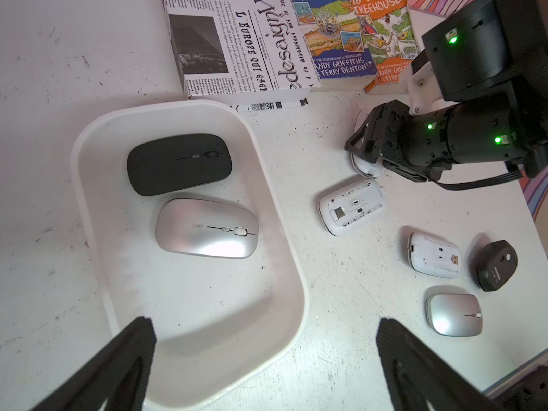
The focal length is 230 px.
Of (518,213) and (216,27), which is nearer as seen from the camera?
(216,27)

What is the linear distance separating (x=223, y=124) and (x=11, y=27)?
0.251 m

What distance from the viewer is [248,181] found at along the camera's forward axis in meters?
0.283

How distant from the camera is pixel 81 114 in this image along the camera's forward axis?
0.829 feet

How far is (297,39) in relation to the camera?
1.076 ft

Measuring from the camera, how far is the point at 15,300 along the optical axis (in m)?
0.204

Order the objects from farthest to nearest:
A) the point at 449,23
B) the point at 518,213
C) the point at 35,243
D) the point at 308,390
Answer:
the point at 518,213, the point at 308,390, the point at 35,243, the point at 449,23

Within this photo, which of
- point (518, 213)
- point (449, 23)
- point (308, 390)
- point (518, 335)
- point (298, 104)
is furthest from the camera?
point (518, 213)

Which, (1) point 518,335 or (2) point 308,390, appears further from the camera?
(1) point 518,335

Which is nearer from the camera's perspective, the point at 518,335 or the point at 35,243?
the point at 35,243

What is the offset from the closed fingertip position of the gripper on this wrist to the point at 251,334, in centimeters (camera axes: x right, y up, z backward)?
(-2.5, -8.7, -16.5)

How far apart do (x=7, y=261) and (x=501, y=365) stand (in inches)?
26.29

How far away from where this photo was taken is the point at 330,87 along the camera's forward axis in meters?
0.371

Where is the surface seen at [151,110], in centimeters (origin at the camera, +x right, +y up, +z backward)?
(-11.6, 8.4, -21.7)

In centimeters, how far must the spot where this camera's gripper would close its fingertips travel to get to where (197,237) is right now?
16.8

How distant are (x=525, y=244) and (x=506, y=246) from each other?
13.8cm

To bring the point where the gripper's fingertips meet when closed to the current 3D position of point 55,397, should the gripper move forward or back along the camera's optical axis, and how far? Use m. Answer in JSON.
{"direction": "back", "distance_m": 0.039}

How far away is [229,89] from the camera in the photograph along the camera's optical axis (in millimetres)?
276

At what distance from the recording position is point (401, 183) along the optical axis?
39.3cm

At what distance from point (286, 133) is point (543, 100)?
248 mm

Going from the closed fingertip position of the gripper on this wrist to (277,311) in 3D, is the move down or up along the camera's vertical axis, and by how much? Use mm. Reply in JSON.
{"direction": "down", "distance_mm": 68}

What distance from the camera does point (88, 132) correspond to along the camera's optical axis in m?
0.192

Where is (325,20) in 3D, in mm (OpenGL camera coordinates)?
(85, 286, -374)

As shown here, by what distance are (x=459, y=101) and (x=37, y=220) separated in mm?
402

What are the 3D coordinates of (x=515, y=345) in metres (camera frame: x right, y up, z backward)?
(0.418, -0.226, -0.402)

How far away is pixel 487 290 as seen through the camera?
39.1cm

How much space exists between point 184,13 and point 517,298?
2.277 ft
